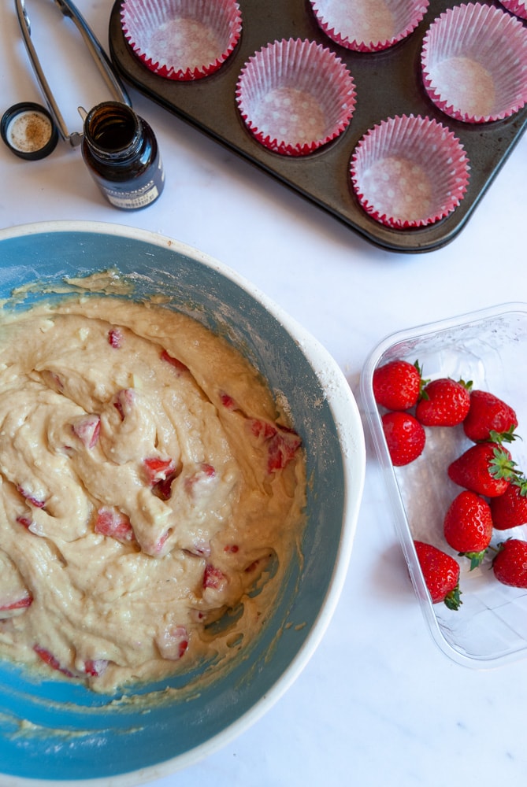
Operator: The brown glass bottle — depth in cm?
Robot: 38.2
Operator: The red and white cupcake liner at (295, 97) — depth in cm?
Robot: 47.0
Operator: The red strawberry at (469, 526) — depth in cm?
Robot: 42.7
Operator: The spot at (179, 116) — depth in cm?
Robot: 44.4
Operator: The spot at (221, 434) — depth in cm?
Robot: 41.5
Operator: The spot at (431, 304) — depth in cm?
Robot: 46.2
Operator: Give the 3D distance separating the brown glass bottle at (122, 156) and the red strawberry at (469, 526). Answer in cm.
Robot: 27.5
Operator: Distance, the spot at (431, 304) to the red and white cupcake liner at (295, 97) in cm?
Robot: 15.4
